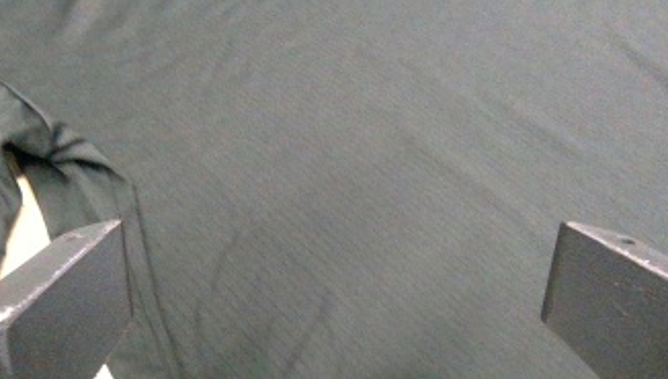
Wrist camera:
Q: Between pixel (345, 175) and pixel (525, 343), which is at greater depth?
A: It would be pixel (345, 175).
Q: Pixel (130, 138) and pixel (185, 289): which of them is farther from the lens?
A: Pixel (130, 138).
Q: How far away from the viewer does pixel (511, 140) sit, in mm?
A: 191 millimetres from the camera.
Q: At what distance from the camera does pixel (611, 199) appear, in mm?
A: Roughly 179 millimetres from the viewpoint.
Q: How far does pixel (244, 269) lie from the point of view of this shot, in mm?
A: Approximately 143 millimetres.
